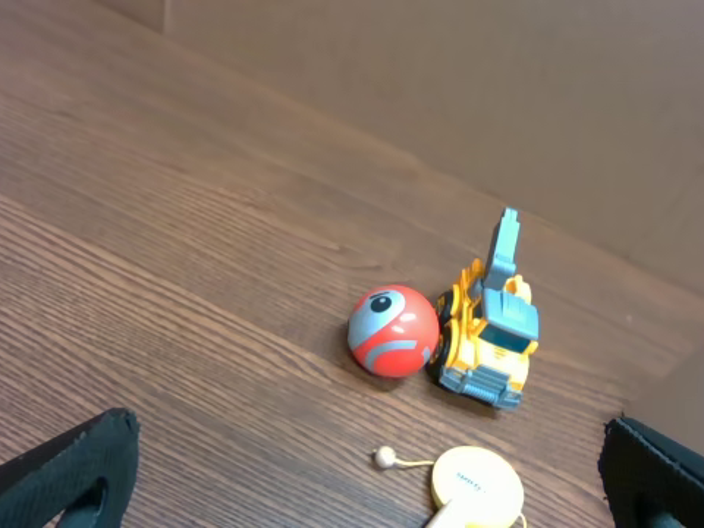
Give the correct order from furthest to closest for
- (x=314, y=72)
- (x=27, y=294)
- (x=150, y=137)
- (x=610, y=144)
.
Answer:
(x=314, y=72)
(x=610, y=144)
(x=150, y=137)
(x=27, y=294)

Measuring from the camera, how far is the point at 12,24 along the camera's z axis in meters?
0.501

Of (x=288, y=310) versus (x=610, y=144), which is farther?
(x=610, y=144)

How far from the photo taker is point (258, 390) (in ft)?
0.910

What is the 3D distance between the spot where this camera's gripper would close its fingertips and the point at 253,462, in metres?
0.173

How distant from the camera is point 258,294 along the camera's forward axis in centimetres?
33.5

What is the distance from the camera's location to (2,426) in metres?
0.220

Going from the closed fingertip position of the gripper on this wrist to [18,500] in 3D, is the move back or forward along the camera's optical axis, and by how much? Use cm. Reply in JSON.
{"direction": "back", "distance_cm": 2.9}

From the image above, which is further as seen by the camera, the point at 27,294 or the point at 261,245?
the point at 261,245

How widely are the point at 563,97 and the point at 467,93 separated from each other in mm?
106

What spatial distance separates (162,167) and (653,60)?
48.9 centimetres

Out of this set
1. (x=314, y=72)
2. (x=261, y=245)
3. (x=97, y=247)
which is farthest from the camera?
(x=314, y=72)

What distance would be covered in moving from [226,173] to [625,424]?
0.399m

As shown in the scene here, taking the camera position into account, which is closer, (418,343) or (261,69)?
(418,343)

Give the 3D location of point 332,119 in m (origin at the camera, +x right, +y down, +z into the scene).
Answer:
(-0.024, -0.181, 0.599)

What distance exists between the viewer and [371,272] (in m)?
0.396

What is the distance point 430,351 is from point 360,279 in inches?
4.24

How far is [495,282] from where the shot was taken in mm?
317

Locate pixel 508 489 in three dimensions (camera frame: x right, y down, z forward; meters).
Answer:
(0.087, 0.125, 0.259)

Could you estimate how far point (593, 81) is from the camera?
496mm

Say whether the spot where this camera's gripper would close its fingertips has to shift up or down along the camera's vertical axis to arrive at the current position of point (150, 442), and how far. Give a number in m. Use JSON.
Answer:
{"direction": "down", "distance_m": 0.053}

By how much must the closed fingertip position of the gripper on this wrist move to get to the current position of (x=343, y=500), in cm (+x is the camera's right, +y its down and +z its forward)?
(-0.8, 8.8, 15.0)

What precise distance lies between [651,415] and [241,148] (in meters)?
0.419

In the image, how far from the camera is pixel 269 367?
0.292 meters

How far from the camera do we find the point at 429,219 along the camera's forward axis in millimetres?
494

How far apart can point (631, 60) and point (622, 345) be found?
0.957ft

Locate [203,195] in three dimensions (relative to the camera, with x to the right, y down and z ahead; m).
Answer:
(-0.122, -0.056, 0.397)
